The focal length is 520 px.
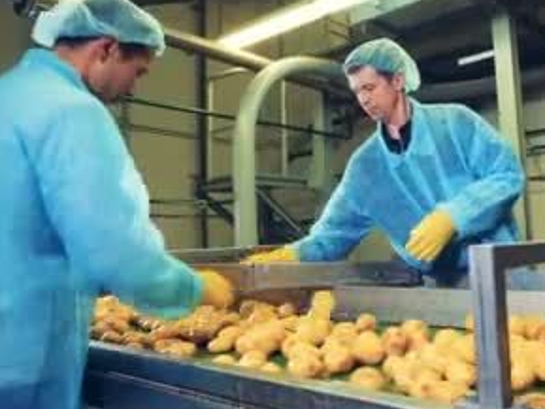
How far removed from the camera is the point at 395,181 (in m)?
2.16

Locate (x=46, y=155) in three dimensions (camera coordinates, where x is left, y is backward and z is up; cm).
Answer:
(45, -116, 10)

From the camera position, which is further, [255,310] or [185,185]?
[185,185]

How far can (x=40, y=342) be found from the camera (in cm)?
117

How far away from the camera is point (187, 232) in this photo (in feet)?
17.8

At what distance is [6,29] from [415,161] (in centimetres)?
381

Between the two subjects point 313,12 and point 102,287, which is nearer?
point 102,287

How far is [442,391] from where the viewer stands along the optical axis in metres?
0.76

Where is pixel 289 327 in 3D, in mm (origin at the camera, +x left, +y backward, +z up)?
(-51, -1362, -314)

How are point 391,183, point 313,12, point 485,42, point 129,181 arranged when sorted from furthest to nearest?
1. point 485,42
2. point 313,12
3. point 391,183
4. point 129,181

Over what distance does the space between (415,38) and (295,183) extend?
1.78 meters

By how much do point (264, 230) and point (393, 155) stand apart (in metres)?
3.53

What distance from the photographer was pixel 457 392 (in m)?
0.75

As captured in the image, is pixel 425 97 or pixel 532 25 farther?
pixel 425 97

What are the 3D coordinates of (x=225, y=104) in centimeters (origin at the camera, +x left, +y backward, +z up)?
(48, -588, 110)

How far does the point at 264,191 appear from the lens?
17.2ft

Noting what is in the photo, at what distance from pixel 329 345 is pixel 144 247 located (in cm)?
43

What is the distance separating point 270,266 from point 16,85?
2.76 feet

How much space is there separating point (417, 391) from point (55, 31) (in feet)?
4.10

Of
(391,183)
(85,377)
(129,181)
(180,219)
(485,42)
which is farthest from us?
(180,219)

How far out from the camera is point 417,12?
362 centimetres

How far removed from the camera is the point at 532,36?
12.2 ft

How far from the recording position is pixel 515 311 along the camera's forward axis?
121 cm
